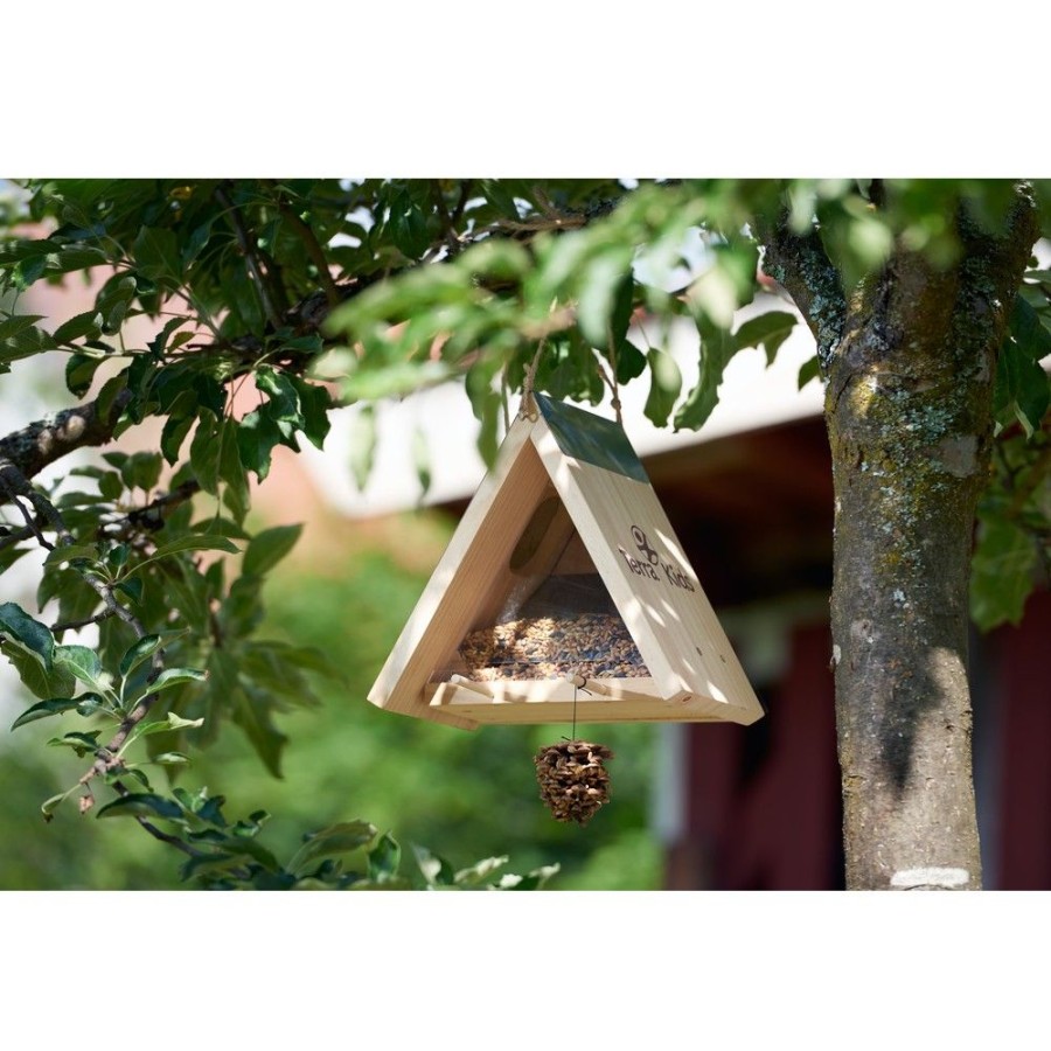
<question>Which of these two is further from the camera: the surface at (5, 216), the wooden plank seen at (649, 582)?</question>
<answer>Measured from the camera, the farther of the surface at (5, 216) and the wooden plank seen at (649, 582) is the surface at (5, 216).</answer>
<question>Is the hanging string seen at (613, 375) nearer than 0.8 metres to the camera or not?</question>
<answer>No</answer>
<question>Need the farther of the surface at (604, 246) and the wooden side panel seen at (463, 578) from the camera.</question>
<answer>Depth comparison of the surface at (604, 246) and the wooden side panel seen at (463, 578): the farther is the wooden side panel seen at (463, 578).</answer>
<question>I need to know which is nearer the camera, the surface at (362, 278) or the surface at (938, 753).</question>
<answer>Comparing the surface at (362, 278) and the surface at (938, 753), the smaller distance from the camera belongs to the surface at (938, 753).</answer>
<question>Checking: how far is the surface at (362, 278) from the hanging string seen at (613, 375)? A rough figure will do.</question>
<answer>The distance from the surface at (362, 278) to the hanging string seen at (613, 375) is 0.4 metres.</answer>
